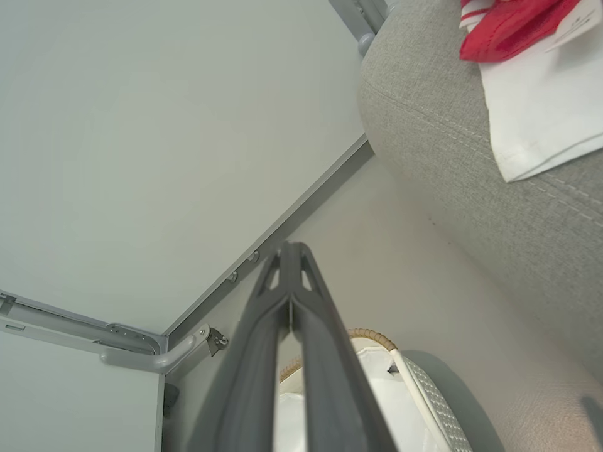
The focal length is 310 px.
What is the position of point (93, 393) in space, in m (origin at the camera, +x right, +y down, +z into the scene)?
(-0.474, 0.383, 0.661)

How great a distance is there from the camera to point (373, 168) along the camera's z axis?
2.441 feet

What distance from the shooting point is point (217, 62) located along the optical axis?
53.7cm

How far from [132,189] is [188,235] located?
6.67 inches

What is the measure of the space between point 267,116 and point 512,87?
0.494m

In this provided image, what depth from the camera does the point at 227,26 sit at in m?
0.510

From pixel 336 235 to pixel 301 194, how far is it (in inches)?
5.13

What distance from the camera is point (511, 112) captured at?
185 mm

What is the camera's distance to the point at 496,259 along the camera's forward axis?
9.39 inches

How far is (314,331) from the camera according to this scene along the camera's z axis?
7.1cm

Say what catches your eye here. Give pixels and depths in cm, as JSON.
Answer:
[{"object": "clothing", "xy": [512, 25], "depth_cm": 17.6}]

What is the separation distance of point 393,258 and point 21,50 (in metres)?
0.718

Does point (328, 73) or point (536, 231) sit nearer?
point (536, 231)

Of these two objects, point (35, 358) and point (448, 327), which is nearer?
point (448, 327)

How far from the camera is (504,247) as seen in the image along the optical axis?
21.6 centimetres

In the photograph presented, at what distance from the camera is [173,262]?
0.772 metres

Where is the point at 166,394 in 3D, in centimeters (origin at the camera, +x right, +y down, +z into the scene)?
(-38.0, 47.7, 84.1)

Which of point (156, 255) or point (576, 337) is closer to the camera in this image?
point (576, 337)
